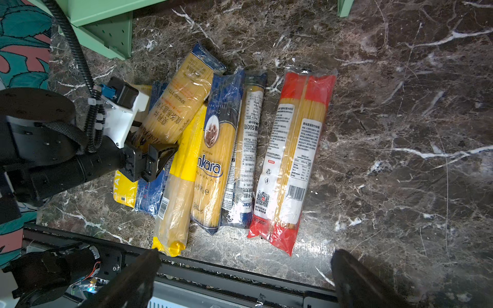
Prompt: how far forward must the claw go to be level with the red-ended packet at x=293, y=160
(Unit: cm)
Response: 19.1

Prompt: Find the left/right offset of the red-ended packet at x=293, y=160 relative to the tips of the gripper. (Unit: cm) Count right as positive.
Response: 8.4

